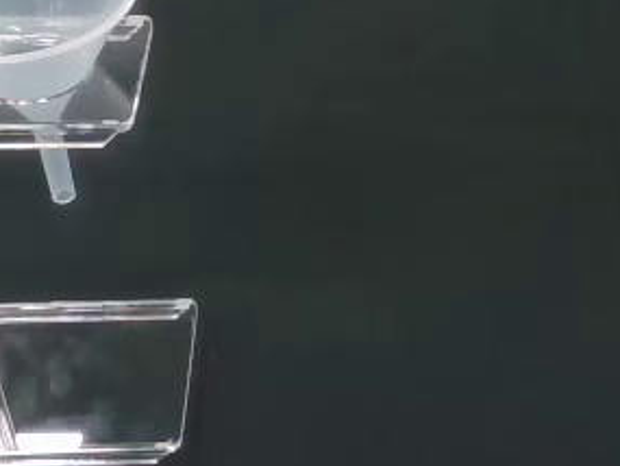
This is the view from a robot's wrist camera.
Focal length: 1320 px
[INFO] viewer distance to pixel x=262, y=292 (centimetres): 70
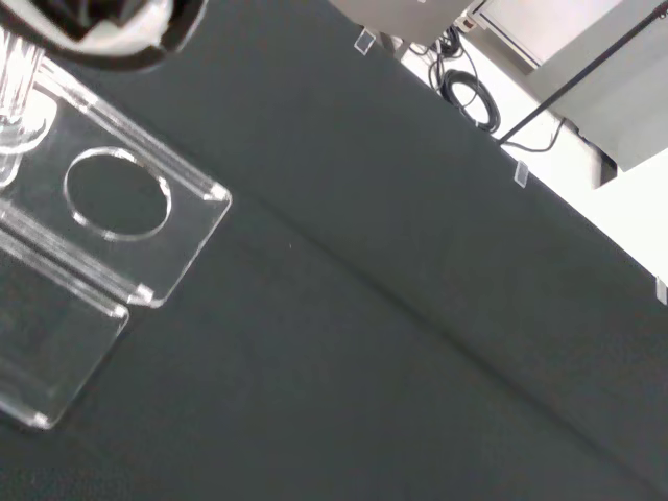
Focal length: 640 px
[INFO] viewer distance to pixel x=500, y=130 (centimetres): 231
